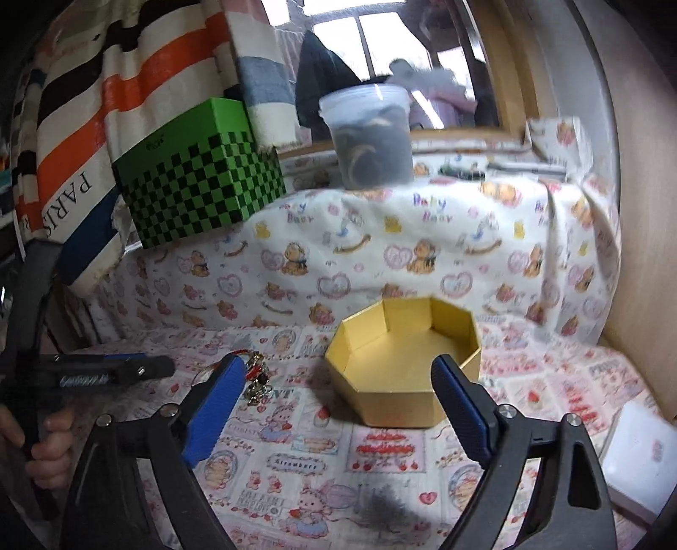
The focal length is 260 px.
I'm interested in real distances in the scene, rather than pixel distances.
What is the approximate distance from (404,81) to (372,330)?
0.39 meters

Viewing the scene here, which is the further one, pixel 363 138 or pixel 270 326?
pixel 270 326

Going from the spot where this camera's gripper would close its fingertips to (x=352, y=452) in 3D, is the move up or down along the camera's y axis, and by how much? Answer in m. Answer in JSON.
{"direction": "down", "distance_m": 0.080}

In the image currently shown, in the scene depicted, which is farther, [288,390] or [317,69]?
[317,69]

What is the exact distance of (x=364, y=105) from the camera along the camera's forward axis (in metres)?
0.20

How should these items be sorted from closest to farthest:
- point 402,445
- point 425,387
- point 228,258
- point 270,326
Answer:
point 402,445, point 425,387, point 228,258, point 270,326

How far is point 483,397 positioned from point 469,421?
1.1 centimetres

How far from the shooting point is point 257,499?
0.405 feet

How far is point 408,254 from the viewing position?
0.25m

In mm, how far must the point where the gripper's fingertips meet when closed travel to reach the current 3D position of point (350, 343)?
120

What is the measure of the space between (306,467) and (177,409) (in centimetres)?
11.8

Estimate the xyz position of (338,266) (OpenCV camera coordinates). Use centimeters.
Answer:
(0.0, -1.9, 26.6)

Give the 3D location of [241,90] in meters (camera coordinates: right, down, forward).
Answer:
(-0.105, -0.211, 0.208)

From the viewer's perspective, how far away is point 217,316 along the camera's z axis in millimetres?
332

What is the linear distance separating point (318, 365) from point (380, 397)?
102 millimetres

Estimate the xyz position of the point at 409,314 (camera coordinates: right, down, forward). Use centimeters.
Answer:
(7.1, 2.9, 25.3)

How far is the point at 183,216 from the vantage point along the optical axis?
0.788ft

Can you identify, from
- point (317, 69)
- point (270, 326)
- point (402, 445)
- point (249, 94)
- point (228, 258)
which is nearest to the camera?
point (402, 445)

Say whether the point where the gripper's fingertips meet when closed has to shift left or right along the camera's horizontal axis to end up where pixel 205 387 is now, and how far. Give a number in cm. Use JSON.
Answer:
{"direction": "left", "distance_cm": 5.1}

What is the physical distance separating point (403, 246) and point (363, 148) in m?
0.10

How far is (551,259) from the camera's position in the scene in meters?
0.21

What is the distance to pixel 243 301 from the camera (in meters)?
0.31

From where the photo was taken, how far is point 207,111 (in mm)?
179

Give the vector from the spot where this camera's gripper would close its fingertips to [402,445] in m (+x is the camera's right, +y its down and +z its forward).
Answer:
(0.043, 0.074, 0.022)

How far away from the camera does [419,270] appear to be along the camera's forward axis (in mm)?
254

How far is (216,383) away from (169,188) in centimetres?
24.0

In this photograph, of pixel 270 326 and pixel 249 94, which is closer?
pixel 249 94
